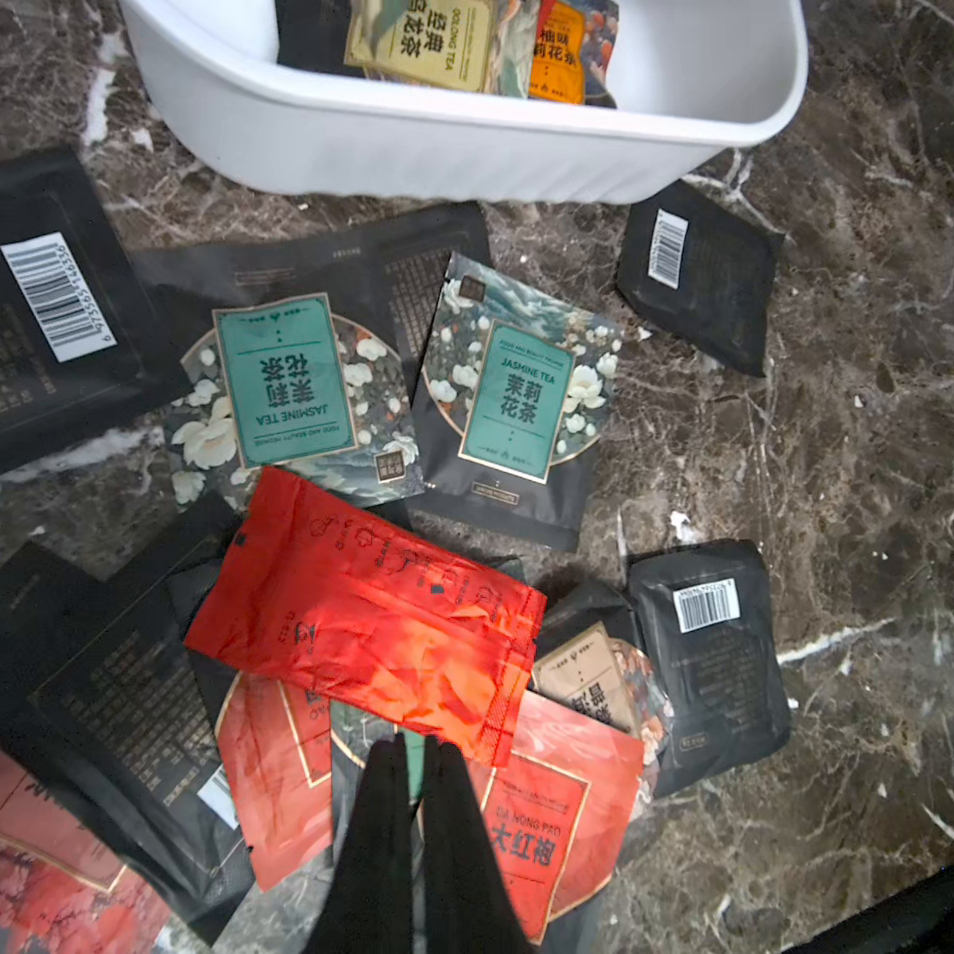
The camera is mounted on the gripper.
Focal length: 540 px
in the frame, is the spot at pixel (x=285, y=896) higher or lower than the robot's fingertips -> Lower
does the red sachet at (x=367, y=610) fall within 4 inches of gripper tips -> Yes
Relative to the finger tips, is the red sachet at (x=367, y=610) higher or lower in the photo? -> Higher
